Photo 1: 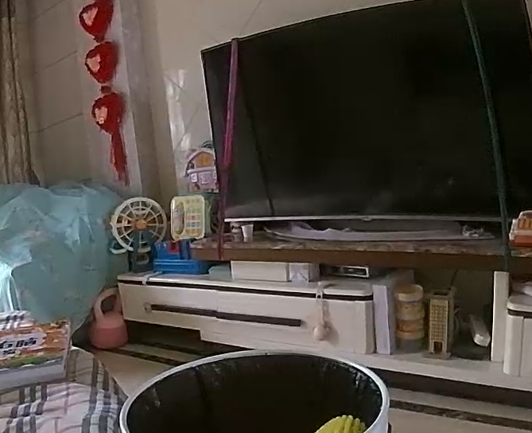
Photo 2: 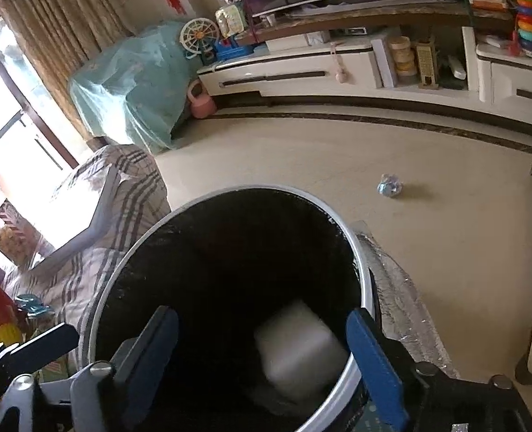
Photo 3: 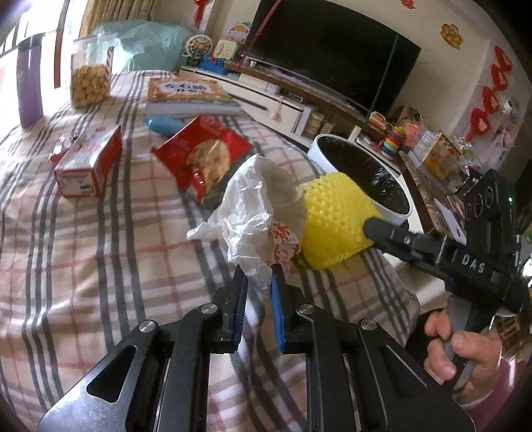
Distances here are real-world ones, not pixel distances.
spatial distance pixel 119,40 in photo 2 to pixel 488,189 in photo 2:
2.90 metres.
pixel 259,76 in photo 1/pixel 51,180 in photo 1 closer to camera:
Pixel 259,76 in photo 1.
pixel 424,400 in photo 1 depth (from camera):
1.30 metres.
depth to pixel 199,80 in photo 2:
1.71 metres.
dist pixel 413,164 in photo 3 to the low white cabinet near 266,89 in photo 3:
1.08 metres.
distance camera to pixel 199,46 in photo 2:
1.57 metres.
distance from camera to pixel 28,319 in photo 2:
0.26 metres.
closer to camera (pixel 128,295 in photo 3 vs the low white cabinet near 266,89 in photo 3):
Pixel 128,295 in photo 3.
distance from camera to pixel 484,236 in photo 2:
0.59 metres.
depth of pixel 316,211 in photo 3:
0.16 metres.
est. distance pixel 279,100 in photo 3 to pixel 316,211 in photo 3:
1.35 metres.
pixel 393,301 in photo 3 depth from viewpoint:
0.16 metres.
